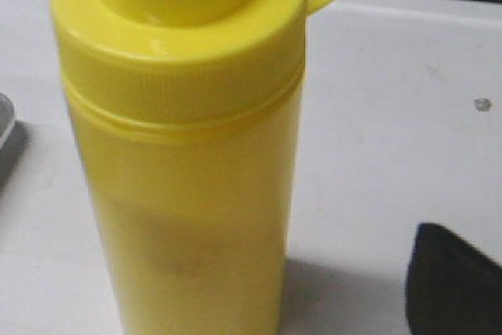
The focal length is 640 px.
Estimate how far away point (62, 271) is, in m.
0.281
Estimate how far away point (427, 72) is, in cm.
35.9
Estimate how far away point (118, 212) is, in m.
0.173
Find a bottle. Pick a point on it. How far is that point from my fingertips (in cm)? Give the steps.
Where the fingertips would meet: pixel (211, 276), depth ≈ 11.7 cm
Bottle: pixel (177, 3), depth ≈ 13.1 cm
Forward = object depth − fingertip depth = 13.1 − 11.7 = 1.4 cm
Right of the fingertips ≈ -0.7 cm
Down from the fingertips ≈ -5.1 cm
Straight-line distance = √(forward² + right² + down²) = √(1.4² + (-0.7)² + (-5.1)²) = 5.3 cm
